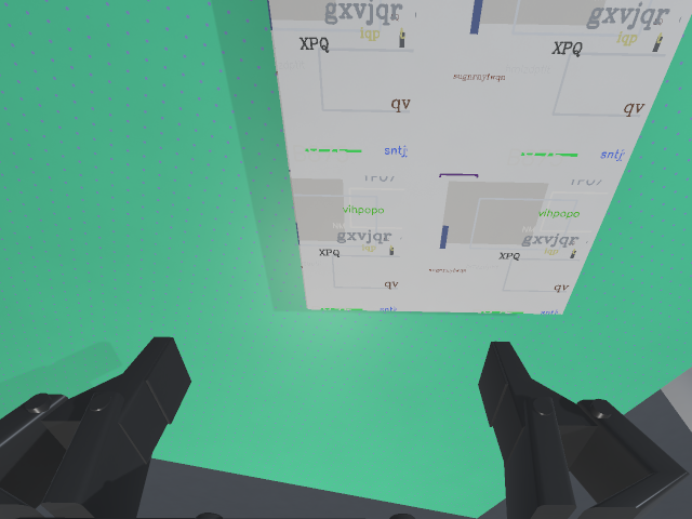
Now determine: pixel (245, 5) or pixel (52, 373), which is farther from the camera?

pixel (52, 373)

Distance of the book seen at (461, 143) from the lens? Give it in m.

0.170

How far away does pixel (285, 2) sit from the point where this was shot? Give it in m.

0.146

So how far away from us is pixel (74, 39) in this picture? Give it in m.

0.175

Along the viewing direction, how far away is pixel (87, 150)? Give it in m.

0.206

Is it the case that pixel (652, 391) is closer to the camera than pixel (258, 435)? Reply YES or NO.

YES

